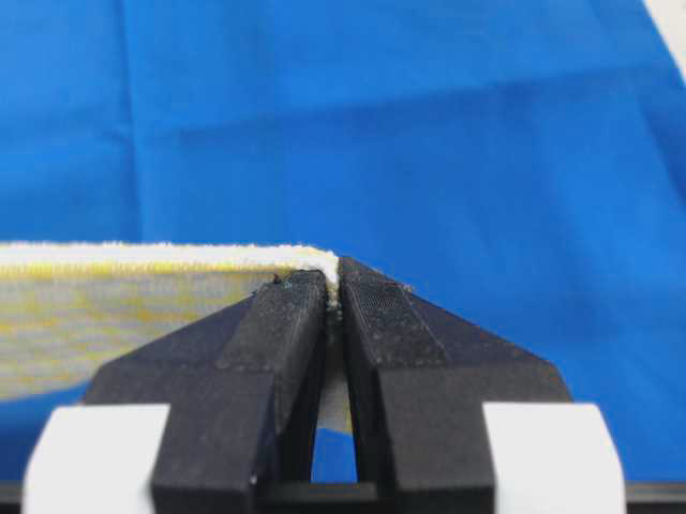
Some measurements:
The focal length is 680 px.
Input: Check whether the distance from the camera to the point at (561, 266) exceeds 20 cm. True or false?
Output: true
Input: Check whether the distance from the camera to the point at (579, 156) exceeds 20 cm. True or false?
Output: true
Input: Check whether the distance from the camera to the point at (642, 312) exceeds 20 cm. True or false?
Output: true
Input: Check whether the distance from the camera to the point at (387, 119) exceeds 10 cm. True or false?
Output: true
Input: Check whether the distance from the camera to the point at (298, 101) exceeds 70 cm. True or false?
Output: false
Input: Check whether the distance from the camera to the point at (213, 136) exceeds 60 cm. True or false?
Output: false
